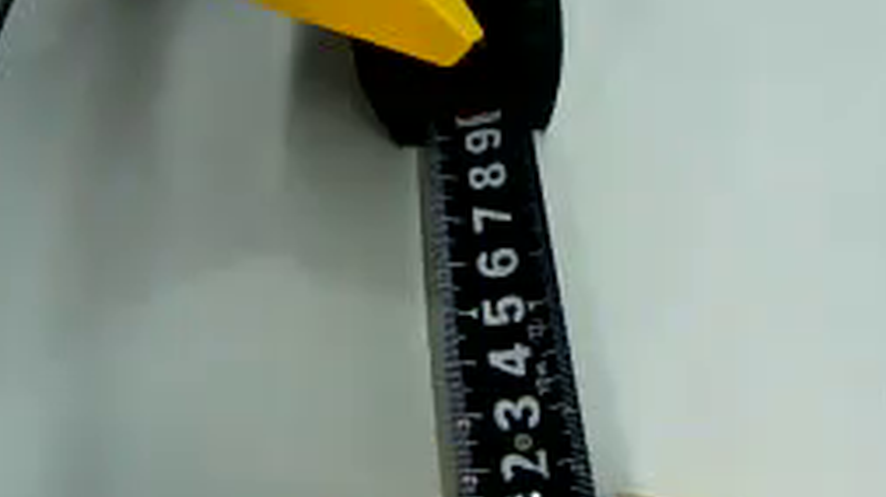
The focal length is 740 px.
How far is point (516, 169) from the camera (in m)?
0.149
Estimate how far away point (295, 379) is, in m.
0.144
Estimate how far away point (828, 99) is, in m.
0.170
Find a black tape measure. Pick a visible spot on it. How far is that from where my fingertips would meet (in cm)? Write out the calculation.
Where the fingertips would meet: at (535, 495), depth ~ 12.5 cm
Black tape measure: at (513, 435), depth ~ 11.5 cm
Ahead = object depth - fingertip depth = 11.5 - 12.5 = -1.0 cm
Right of the fingertips ~ -0.4 cm
Down from the fingertips ~ -1.6 cm
Distance = sqrt(ahead**2 + right**2 + down**2) = sqrt((-1.0)**2 + (-0.4)**2 + (-1.6)**2) = 1.9 cm
